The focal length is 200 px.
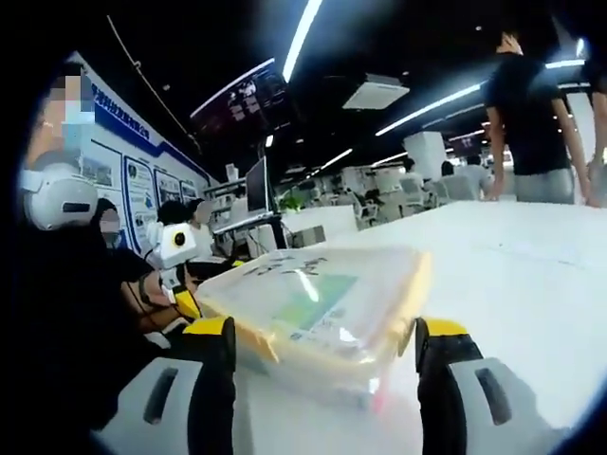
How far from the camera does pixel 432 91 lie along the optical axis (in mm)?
2750

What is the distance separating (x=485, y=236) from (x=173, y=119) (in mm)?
3650

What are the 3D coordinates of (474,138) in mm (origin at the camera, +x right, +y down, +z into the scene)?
(2536, -1545, 2420)

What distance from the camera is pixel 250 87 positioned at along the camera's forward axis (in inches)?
27.00

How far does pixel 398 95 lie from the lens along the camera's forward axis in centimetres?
275.4

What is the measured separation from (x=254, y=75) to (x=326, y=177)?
4787 mm

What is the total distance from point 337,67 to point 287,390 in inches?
127.88

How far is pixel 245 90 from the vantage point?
696 mm

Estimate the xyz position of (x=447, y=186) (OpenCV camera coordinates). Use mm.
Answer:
(1543, -555, 2144)

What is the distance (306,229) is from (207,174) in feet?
12.225

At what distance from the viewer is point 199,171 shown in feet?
12.208

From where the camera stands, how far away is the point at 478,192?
5.969 ft

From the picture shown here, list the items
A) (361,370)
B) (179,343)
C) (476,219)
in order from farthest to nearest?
(476,219), (361,370), (179,343)

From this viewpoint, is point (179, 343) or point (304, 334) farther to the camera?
point (304, 334)

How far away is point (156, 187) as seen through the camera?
1.800m

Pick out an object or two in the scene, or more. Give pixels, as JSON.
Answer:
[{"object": "table", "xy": [531, 265]}]

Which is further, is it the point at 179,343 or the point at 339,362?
the point at 339,362

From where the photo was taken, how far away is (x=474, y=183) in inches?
72.07
